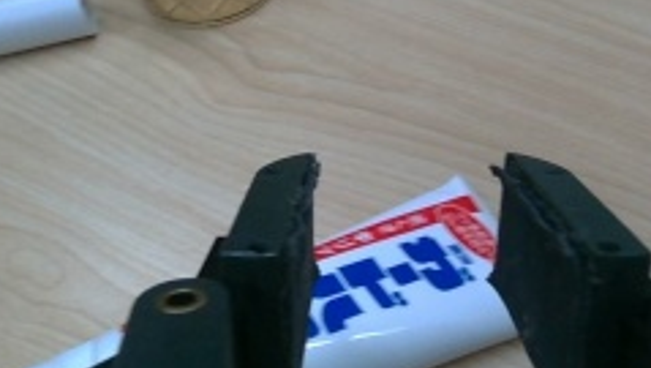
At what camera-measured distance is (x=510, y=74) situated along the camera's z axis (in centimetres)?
24.7

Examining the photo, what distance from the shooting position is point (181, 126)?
247 mm

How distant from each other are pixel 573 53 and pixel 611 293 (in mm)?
209

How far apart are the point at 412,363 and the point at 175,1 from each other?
196 mm

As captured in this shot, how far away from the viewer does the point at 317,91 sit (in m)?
0.252

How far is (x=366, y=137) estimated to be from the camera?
0.235 meters

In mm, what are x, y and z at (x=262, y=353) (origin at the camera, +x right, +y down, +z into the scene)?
(-8, 21, 76)

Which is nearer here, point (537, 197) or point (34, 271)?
point (537, 197)

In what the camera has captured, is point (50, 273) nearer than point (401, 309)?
No

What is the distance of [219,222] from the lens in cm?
21.8

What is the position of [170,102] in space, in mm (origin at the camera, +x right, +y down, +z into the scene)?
(-66, -35, 256)

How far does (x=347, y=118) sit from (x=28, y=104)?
14.0 centimetres

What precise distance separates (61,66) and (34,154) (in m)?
0.051

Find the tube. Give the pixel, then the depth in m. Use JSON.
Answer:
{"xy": [409, 273], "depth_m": 0.174}

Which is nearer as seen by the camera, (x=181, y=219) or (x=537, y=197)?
(x=537, y=197)

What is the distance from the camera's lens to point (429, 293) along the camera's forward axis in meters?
0.170

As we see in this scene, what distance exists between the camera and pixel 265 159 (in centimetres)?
23.3

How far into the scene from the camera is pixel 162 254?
21.3cm
